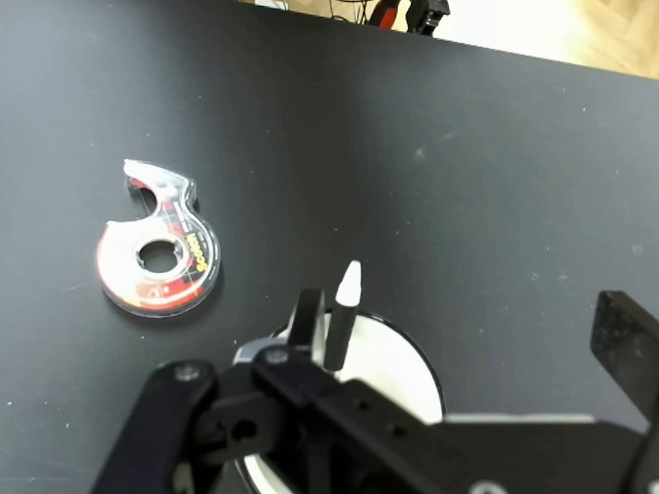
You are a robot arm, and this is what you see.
pen pixel: x=344, y=318
the point at x=163, y=274 distance from viewpoint: 288 millimetres.
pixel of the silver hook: No silver hook visible.
